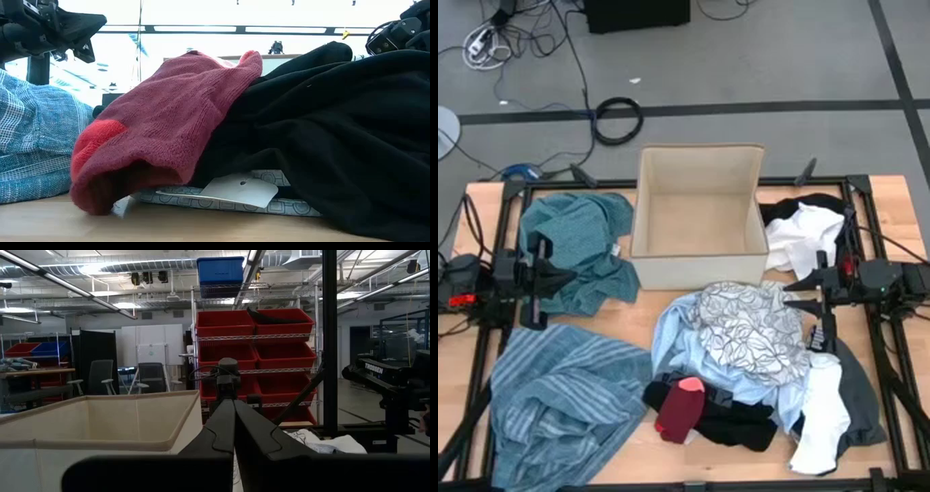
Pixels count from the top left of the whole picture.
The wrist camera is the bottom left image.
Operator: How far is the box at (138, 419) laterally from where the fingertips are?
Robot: Something like 187 mm to the left.
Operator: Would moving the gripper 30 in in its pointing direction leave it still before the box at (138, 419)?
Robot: no
